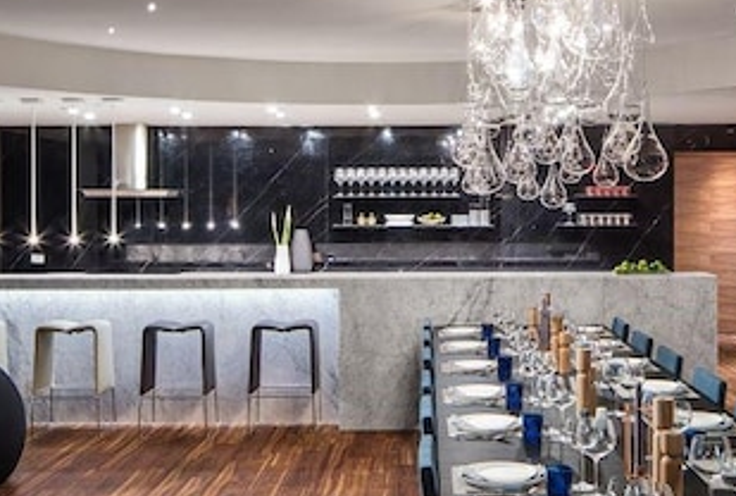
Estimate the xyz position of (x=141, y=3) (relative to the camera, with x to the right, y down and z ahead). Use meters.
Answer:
(-1.38, -1.49, 6.63)

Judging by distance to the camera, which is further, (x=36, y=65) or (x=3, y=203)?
(x=3, y=203)

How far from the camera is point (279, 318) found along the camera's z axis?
27.9 ft

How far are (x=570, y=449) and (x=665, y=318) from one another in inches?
182

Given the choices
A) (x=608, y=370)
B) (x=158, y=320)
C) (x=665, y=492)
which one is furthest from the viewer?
(x=158, y=320)

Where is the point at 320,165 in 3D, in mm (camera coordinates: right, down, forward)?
(-495, -848, 11334)

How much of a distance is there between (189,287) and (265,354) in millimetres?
939

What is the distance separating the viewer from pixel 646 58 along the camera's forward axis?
895 cm

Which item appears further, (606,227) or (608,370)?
(606,227)

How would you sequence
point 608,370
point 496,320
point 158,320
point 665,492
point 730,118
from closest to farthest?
1. point 665,492
2. point 608,370
3. point 496,320
4. point 158,320
5. point 730,118

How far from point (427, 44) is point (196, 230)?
12.6 feet

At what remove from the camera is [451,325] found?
7941mm

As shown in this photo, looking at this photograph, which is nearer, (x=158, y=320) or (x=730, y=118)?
(x=158, y=320)

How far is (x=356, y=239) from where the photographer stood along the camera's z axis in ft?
37.3

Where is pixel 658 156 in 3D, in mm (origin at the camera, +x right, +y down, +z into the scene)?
(1406, -447, 5422)

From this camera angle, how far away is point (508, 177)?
673 centimetres

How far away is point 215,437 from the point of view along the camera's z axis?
25.1ft

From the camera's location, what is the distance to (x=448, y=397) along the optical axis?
479 centimetres

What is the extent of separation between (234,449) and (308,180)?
14.8ft

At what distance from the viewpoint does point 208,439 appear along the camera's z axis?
7.56 metres

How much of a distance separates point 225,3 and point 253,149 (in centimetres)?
463

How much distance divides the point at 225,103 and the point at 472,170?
10.1 ft

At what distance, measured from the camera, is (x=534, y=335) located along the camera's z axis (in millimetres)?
6226
